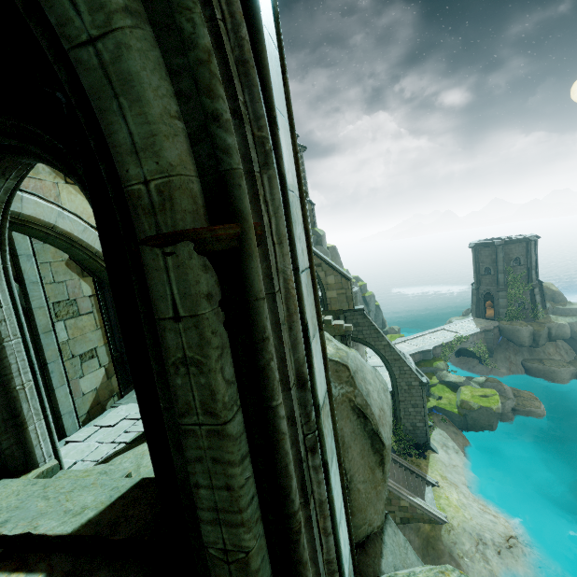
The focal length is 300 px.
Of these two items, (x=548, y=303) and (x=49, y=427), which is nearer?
(x=49, y=427)

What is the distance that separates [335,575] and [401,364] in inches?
864

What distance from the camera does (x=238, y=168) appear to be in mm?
1370

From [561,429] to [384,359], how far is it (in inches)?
782

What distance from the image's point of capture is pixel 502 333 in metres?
35.1

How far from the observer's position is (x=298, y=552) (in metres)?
1.66

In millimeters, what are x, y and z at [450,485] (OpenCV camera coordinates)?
(10629, 12973, 19719)

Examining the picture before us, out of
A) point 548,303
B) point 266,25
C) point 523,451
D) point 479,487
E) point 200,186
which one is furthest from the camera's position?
point 548,303

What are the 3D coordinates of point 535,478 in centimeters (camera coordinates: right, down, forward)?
(1844, 1420, 2241)

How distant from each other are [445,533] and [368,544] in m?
19.2

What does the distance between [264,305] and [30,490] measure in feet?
16.8

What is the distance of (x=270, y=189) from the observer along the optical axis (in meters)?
1.60

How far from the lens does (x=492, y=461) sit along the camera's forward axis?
23.3 metres

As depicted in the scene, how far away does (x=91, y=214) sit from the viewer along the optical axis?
22.5 feet

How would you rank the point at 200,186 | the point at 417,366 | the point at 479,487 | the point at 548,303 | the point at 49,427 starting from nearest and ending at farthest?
the point at 200,186, the point at 49,427, the point at 479,487, the point at 417,366, the point at 548,303

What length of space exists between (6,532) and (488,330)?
134 feet

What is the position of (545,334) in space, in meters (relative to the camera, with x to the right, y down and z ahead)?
(29.12, 5.24, 33.82)

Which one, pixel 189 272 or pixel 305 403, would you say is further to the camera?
pixel 305 403

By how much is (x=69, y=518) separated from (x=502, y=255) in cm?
4275

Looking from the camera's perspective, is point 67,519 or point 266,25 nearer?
point 266,25

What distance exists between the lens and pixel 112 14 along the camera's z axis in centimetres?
105

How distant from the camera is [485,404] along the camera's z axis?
79.9 ft

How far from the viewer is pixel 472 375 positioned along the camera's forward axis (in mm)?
35198
